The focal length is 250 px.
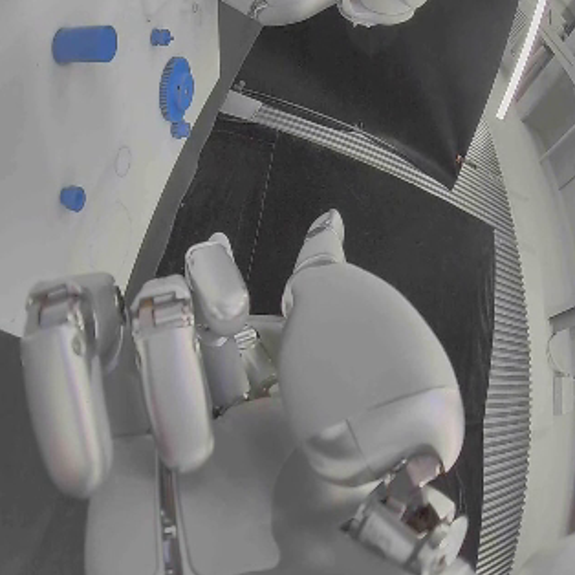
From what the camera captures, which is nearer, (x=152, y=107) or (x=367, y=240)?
(x=152, y=107)

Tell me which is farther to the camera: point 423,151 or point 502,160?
point 502,160

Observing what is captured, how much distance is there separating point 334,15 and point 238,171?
1.954ft

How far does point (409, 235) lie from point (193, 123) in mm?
850

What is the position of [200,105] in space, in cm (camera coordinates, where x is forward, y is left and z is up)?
(32.7, 13.8, 22.2)

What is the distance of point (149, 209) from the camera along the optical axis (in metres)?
0.266

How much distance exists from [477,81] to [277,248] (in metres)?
0.992

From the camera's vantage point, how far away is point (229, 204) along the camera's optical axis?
83.2cm

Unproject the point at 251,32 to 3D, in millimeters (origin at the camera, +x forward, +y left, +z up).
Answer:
(462, 93, 490)

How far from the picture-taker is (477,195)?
1157 mm

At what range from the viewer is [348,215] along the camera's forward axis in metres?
0.878

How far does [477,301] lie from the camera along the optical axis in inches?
34.69

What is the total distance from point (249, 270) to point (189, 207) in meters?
0.282

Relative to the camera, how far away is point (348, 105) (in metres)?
0.907

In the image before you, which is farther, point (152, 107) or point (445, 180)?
point (445, 180)

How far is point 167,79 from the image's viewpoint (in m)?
0.202

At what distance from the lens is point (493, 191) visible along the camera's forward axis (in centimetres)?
120.5

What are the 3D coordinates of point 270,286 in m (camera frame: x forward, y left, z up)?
(0.801, 0.056, 0.002)

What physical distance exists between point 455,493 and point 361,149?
1.247m

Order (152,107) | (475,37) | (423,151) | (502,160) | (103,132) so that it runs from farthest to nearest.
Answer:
(502,160) → (423,151) → (475,37) → (152,107) → (103,132)

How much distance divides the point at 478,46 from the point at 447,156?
450mm

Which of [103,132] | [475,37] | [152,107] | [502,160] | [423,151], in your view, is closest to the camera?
[103,132]

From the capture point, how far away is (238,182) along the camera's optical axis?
2.791ft
